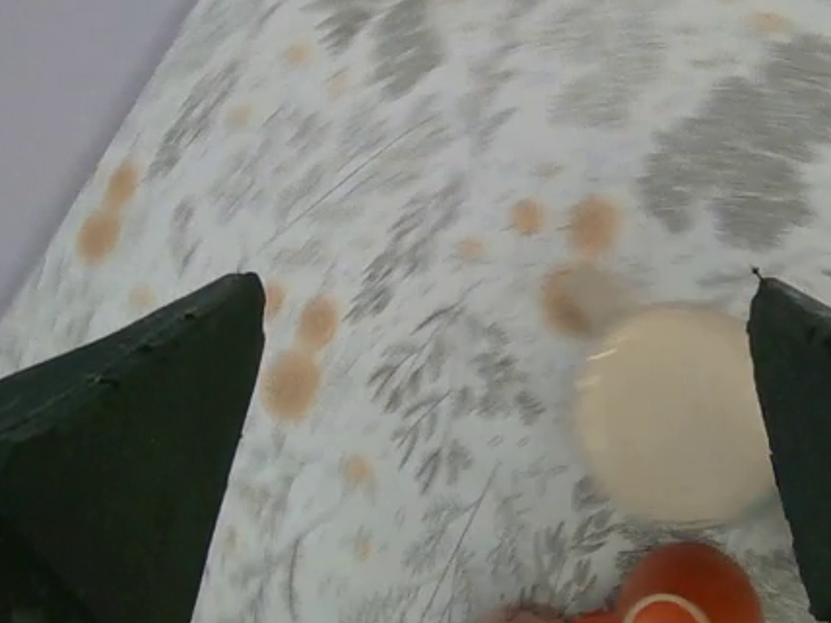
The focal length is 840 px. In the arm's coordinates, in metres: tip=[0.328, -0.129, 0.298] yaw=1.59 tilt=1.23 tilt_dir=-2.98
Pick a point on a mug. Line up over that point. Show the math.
Mug: pixel (664, 414)
Spot straight below the gripper: (668, 378)
Gap right in the image ~ -0.002 m
Gap up in the image ~ -0.012 m
Image right, in the arm's axes = (cos(yaw), sin(yaw)) = (cos(1.59), sin(1.59)) = (-0.019, 1.000)
Image up, in the arm's axes = (-sin(yaw), cos(yaw)) = (-1.000, -0.019)
Move = gap right * image right + gap up * image up = -0.002 * (-0.019, 1.000) + (-0.012) * (-1.000, -0.019) = (0.012, -0.002) m
Target = tip + move = (0.328, -0.129) + (0.012, -0.002) = (0.340, -0.131) m
Length of the move = sqrt(0.012**2 + (-0.002)**2) = 0.012 m
Lined up to begin with (within 0.02 m)? 0.012 < 0.02, so yes
